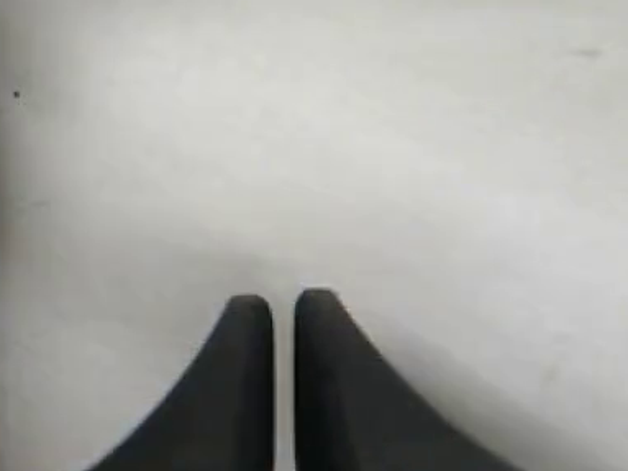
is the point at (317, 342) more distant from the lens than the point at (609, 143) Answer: No.
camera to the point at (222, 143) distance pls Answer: About 16cm.
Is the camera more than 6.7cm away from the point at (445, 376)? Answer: Yes.
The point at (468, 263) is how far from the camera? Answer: About 16cm.
